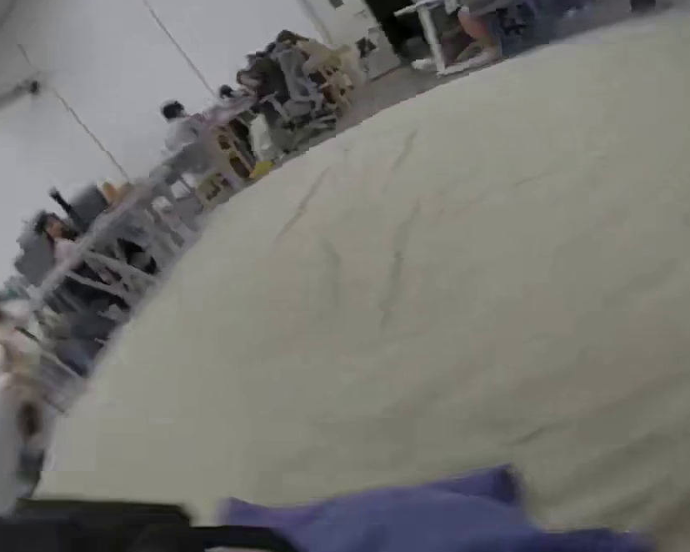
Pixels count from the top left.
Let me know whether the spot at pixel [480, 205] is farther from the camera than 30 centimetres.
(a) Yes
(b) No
a
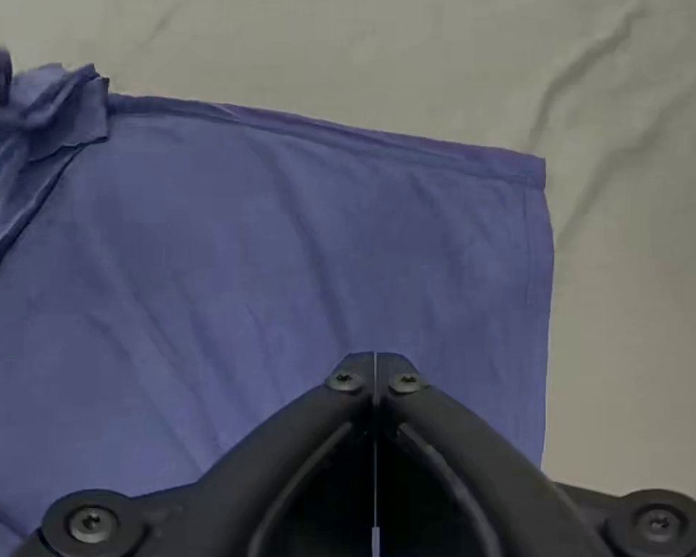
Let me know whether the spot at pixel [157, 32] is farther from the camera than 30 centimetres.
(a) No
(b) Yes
b
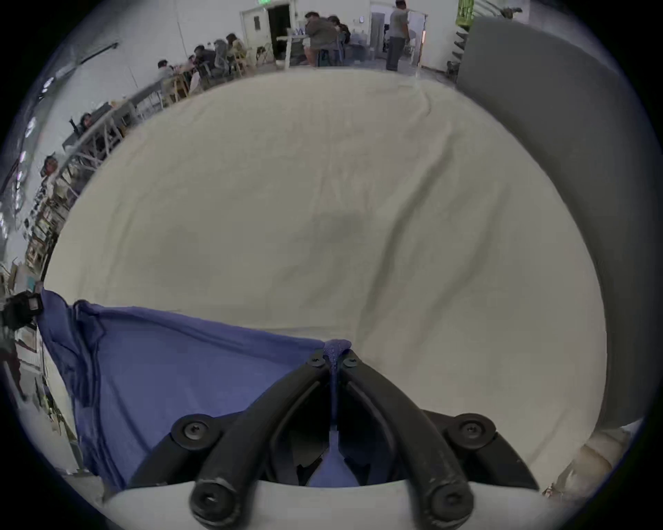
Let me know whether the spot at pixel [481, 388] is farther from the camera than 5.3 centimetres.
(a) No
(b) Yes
b
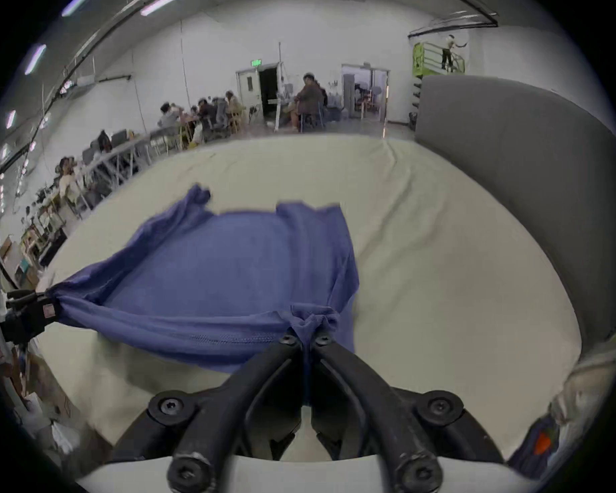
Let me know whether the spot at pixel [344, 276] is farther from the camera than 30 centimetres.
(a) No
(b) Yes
a
